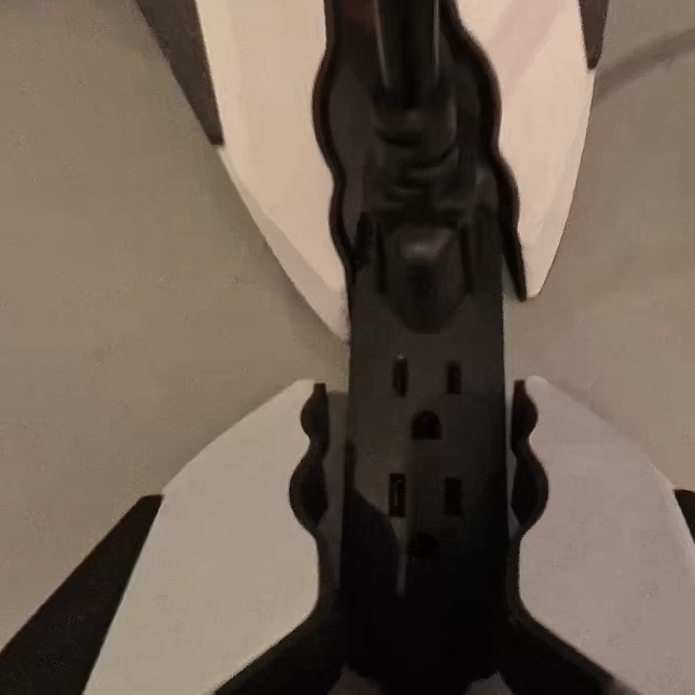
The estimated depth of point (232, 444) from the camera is 4.2 inches.
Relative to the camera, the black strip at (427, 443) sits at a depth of 5.0 inches.
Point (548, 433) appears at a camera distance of 4.0 inches.
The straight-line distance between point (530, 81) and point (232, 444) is 4.1 inches.
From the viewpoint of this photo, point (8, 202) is 8.1 inches away.
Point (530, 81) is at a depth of 5.3 inches.
